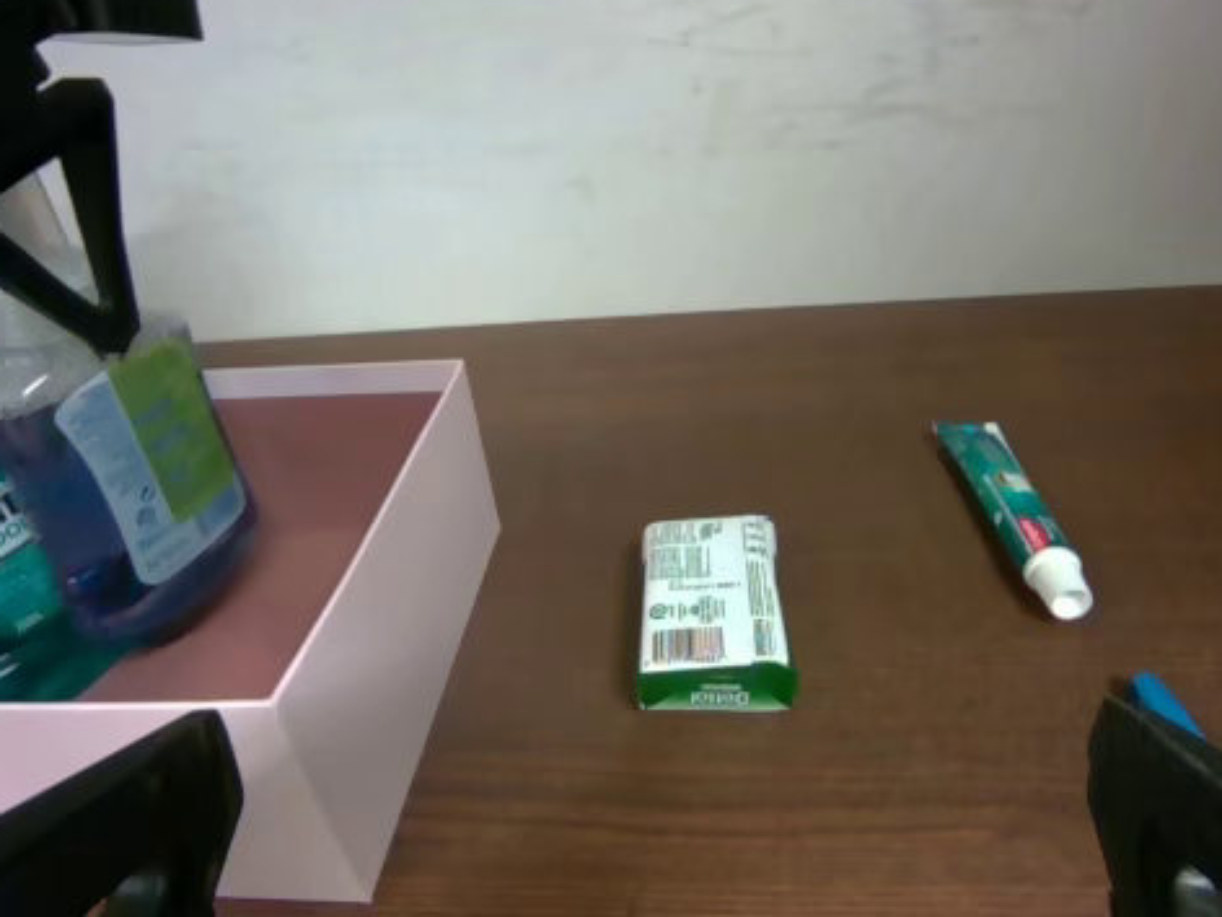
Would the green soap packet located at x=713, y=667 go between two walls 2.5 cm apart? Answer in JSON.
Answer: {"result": false}
